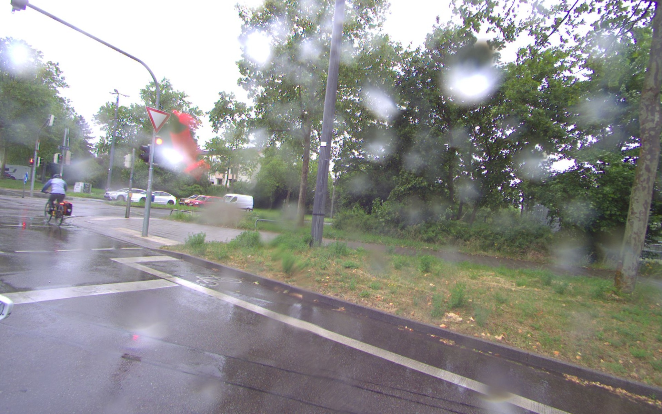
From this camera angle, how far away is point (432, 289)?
6.57 m

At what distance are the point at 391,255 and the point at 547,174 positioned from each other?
30.4 feet

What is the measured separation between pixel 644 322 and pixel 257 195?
238ft

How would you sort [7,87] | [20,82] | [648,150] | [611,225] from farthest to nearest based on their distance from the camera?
[20,82] > [7,87] > [611,225] > [648,150]

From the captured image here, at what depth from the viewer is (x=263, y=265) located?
308 inches

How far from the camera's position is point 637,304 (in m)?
6.30

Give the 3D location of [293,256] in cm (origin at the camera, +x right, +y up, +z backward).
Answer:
(-91, -92, -803)

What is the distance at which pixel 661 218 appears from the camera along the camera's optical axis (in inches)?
446

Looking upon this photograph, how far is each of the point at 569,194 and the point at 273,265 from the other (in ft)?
42.3

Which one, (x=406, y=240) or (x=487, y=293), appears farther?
(x=406, y=240)

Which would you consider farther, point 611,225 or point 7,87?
point 7,87

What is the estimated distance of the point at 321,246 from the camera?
385 inches

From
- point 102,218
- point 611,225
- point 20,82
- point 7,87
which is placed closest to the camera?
point 611,225

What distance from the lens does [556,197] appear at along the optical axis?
1346 centimetres

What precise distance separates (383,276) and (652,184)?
17.0 feet

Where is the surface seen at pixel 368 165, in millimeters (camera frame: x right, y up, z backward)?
(3598, 4940, -34502)

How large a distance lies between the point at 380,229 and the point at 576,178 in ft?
33.5

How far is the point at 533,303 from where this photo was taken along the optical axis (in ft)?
19.4

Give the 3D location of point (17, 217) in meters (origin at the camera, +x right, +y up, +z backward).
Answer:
(-11.23, -0.03, -12.14)

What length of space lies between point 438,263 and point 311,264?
3.47 metres

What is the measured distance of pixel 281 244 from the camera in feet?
31.8

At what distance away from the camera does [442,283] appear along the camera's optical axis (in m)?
7.03
